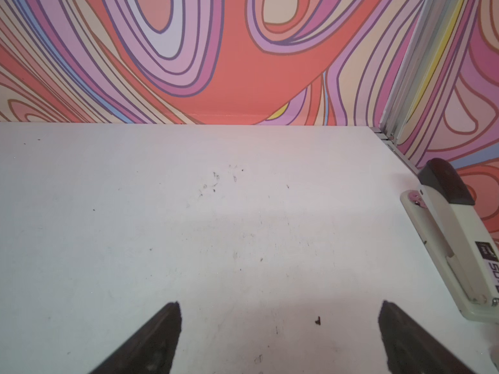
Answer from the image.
What lateral offset separates the stapler at pixel (x=461, y=240) from the gripper's fingertips, in meters? Digits only. Count right as positive.
Answer:
0.165
How far should I advance the hand so its fingertips are level with the stapler at pixel (x=461, y=240), in meters? Digits only.
Answer:
0.096
